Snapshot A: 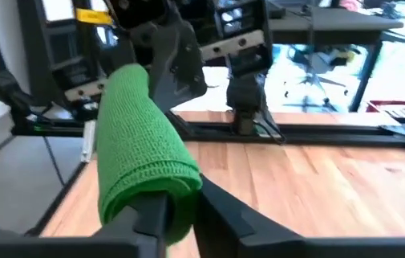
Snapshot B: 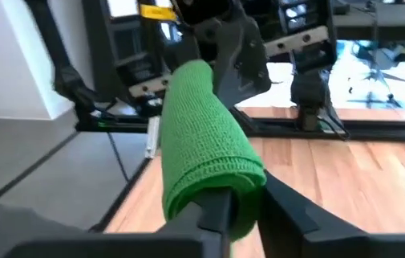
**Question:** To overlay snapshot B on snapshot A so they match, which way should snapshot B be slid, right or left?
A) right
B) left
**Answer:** B

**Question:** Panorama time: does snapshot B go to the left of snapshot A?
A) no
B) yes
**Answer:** B

